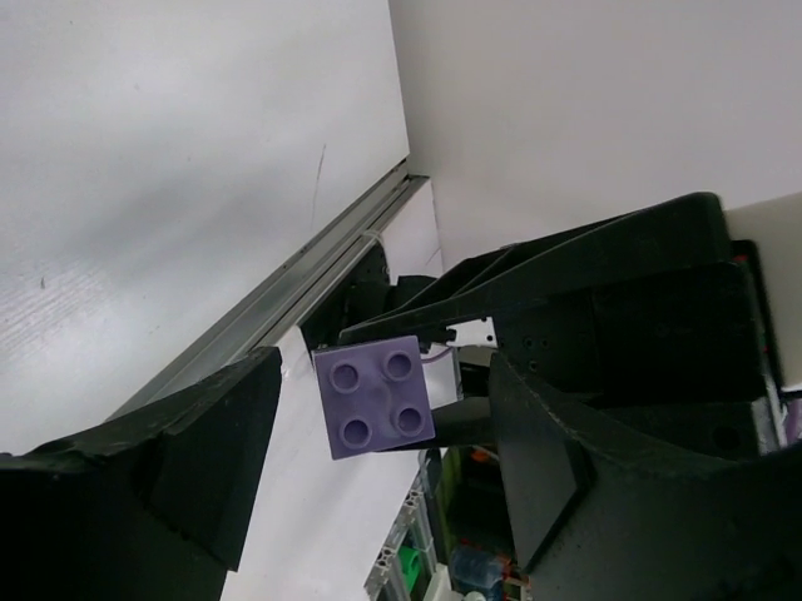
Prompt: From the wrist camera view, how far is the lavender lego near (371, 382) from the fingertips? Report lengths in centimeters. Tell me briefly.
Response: Measured at the fingertips, my distance to the lavender lego near (371, 382) is 1.2 cm.

